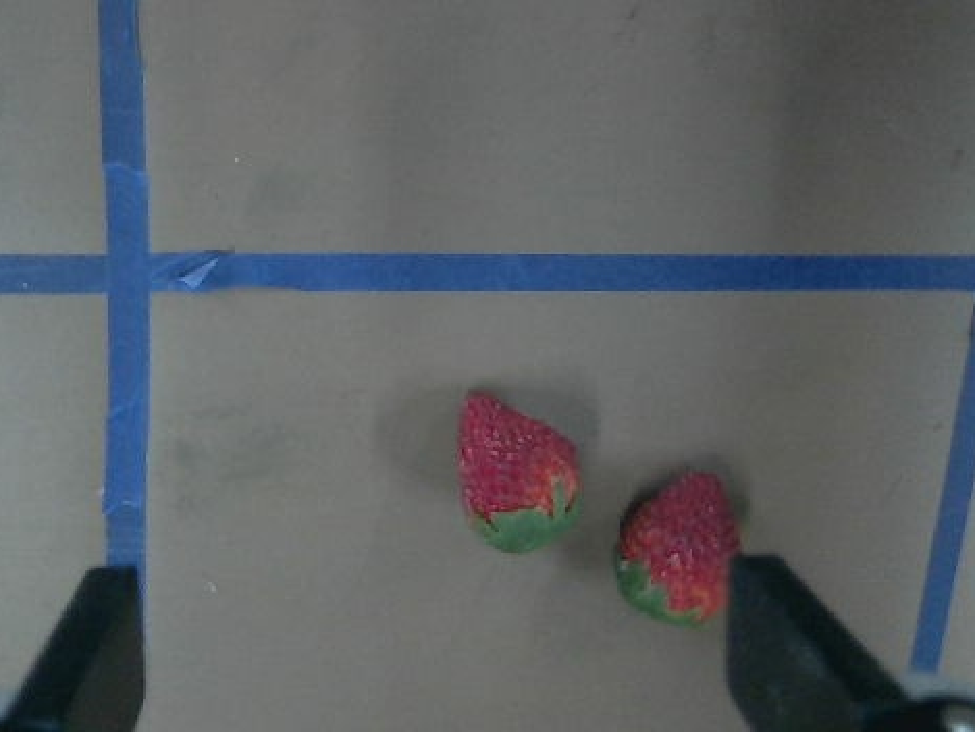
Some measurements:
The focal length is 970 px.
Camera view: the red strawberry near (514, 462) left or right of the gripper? right
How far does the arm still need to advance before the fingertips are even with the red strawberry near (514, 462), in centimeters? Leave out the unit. 6.9
